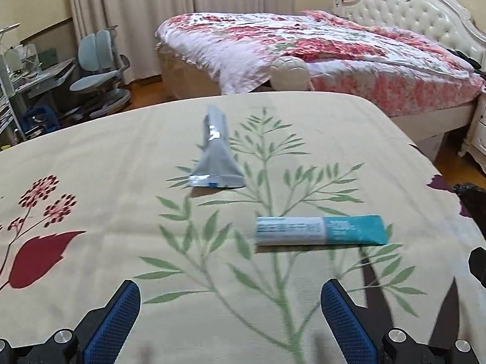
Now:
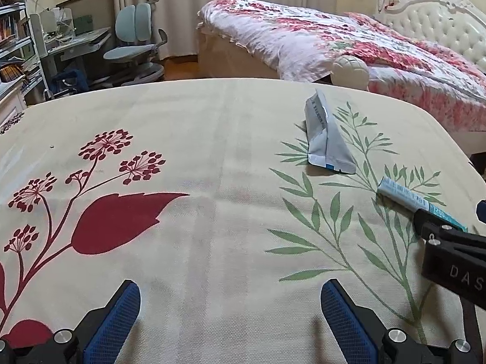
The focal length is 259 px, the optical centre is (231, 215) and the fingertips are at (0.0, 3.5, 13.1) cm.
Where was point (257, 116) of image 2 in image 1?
[161, 143]
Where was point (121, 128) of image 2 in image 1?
[52, 174]
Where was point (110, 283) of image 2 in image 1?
[29, 310]
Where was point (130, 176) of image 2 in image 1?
[50, 219]
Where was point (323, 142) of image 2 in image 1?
[206, 161]
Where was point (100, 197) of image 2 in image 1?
[28, 240]
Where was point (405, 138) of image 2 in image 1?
[324, 134]
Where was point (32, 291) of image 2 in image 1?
out of view
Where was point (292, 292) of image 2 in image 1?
[150, 314]
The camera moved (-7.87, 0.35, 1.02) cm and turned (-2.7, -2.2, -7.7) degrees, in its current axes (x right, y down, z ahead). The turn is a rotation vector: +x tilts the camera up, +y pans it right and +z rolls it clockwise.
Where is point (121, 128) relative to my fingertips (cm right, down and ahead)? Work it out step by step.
In image 1: (52, 174)
Lens distortion: too large to triangulate
Depth ≈ 24.5 cm
Right of the camera ≈ -11.6 cm
Down from the camera ≈ -9.2 cm
Offset = (right, down, depth) - fingertips = (-11.6, -9.2, 24.5) - (0.0, 3.5, 13.1) = (-11.6, -12.7, 11.4) cm
Between the fingers? no
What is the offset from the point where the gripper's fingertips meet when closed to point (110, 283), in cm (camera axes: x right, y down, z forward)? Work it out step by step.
In image 1: (29, 310)
Lens distortion: too large to triangulate
Depth ≈ 13.2 cm
Right of the camera ≈ -6.9 cm
Down from the camera ≈ 3.8 cm
Offset = (right, down, depth) - fingertips = (-6.9, 3.8, 13.2) - (0.0, 3.5, 13.1) = (-6.9, 0.3, 0.1) cm
Between the fingers? no
